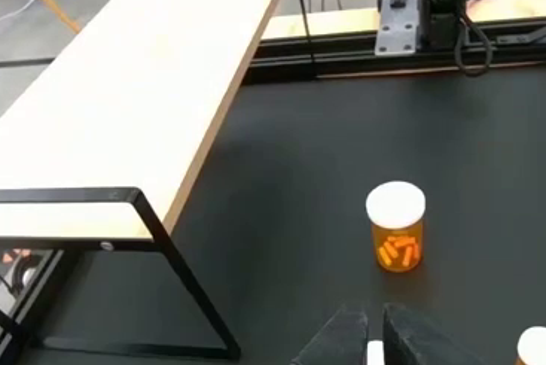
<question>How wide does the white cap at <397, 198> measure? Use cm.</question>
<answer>4.4 cm</answer>
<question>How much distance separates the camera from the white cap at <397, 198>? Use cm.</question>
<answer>37.7 cm</answer>
